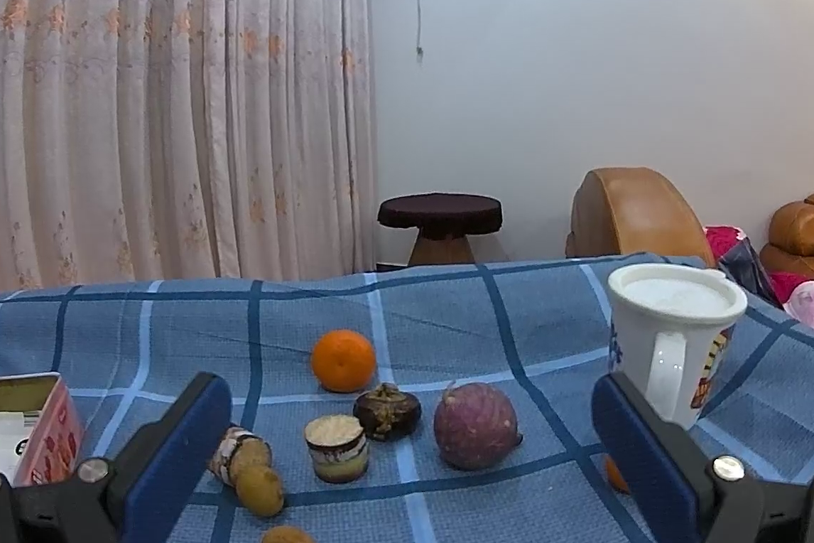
Question: Considering only width, is the small orange near <344, 362> narrow enough to pass between fingers opened to 0.083 meters?
Answer: Yes.

Question: Which way sideways should the white mug move so that it sits halfway across the photo horizontally?
Answer: Left.

Question: If the robot picked up the small orange near <344, 362>, would it need to carry it left or right to reach the white mug?
Answer: Right.

Question: So to get the white mug to the small orange near <344, 362>, are we moving it closer to the camera or farther from the camera?
Answer: Farther.

